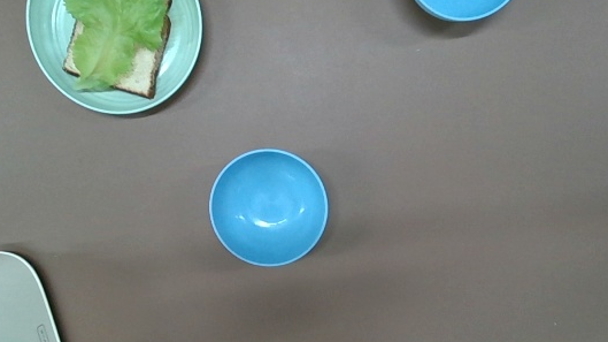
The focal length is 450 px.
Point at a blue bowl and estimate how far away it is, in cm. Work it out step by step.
Location: (267, 198)
Endpoints: (209, 207), (328, 207)
Size in pixels = 328 − 209 = 119 px
Real size ≈ 13.8 cm
Depth = focal length × real size ÷ size in pixels = 450 × 13.8 ÷ 119 = 52.2 cm
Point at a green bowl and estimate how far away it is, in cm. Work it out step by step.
Location: (49, 25)
Endpoints: (27, 22), (201, 22)
Size in pixels = 201 − 27 = 174 px
Real size ≈ 20.4 cm
Depth = focal length × real size ÷ size in pixels = 450 × 20.4 ÷ 174 = 52.8 cm
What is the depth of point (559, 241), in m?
0.568
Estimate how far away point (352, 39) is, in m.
0.534
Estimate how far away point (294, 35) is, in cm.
53.4
